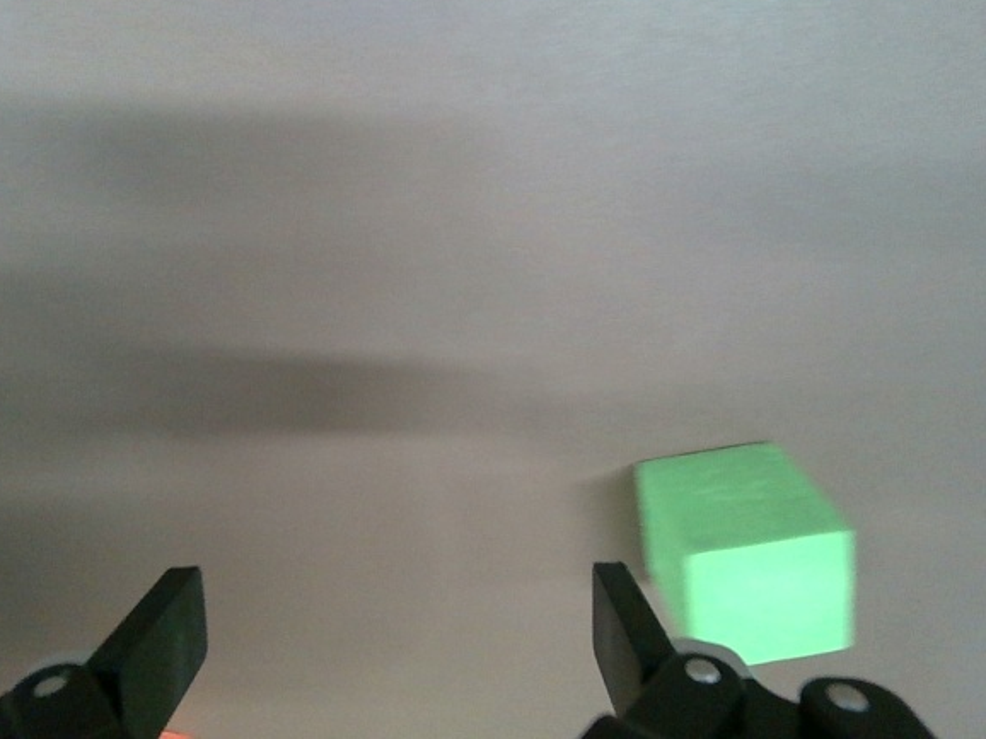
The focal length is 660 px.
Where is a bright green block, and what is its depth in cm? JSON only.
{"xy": [749, 550], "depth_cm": 23.7}
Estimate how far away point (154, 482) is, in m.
0.28
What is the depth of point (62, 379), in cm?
26.7
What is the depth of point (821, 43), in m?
0.23
